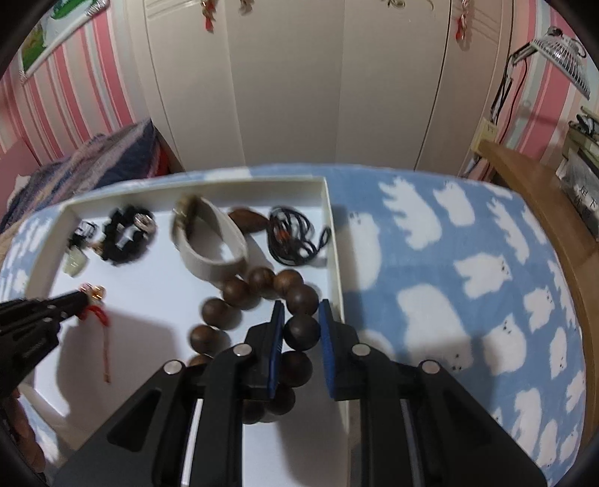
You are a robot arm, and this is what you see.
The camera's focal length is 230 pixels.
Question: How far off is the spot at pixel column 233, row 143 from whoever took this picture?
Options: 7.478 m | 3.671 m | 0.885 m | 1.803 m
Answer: 0.885 m

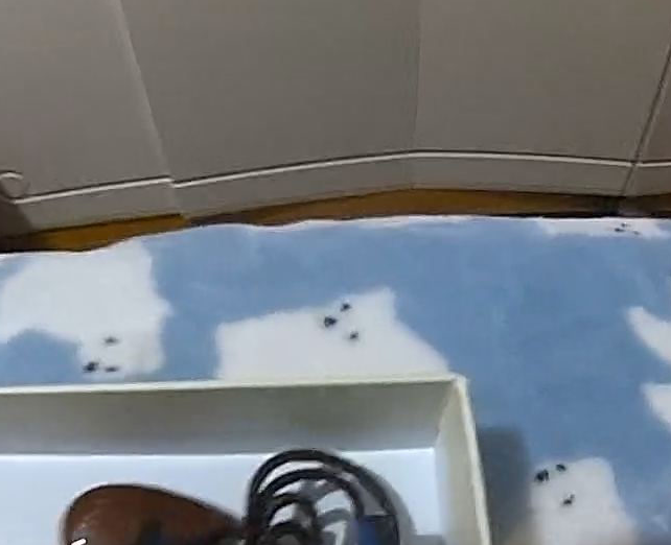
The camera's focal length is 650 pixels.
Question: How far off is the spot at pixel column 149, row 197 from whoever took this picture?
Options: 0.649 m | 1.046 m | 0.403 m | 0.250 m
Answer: 1.046 m

